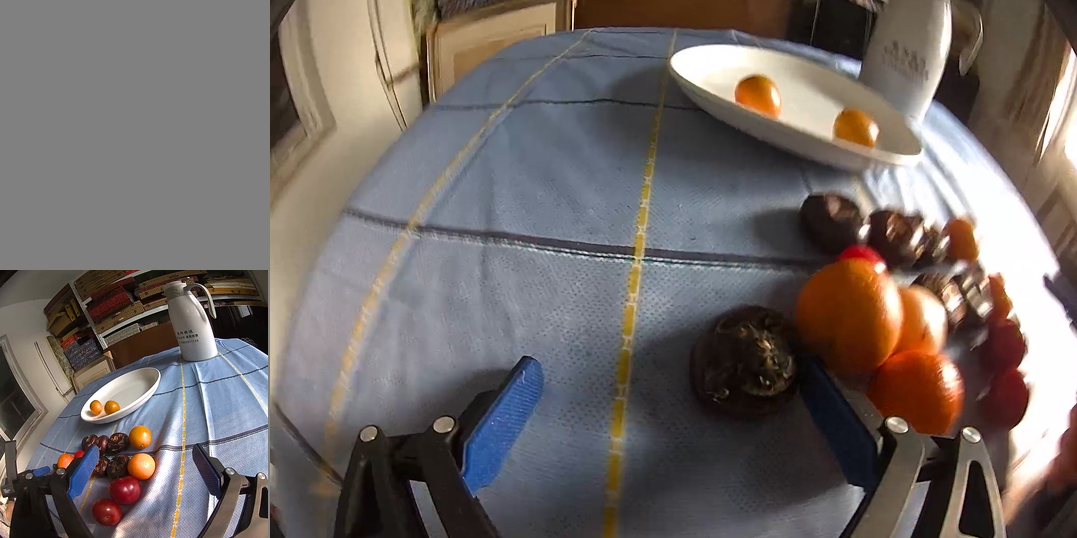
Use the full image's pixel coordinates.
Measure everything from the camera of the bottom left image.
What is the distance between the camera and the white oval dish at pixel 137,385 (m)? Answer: It's about 0.404 metres away.
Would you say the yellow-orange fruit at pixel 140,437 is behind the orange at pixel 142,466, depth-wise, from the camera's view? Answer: yes
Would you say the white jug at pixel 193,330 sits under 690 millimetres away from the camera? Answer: yes
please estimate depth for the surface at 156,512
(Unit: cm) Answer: The camera is 10.6 centimetres from the surface at 156,512.
